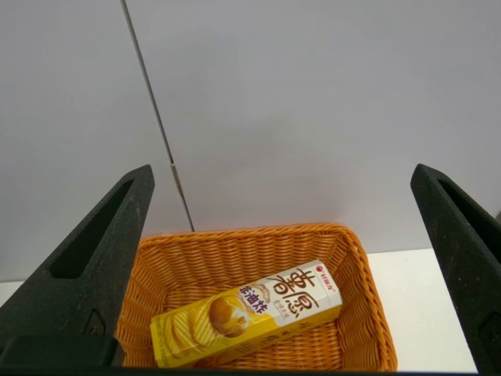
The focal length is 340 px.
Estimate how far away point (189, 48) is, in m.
0.278
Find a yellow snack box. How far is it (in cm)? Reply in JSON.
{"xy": [234, 322], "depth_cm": 37.5}
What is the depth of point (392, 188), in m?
0.419
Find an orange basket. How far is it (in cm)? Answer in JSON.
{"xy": [192, 264], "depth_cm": 46.5}
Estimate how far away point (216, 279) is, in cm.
48.0
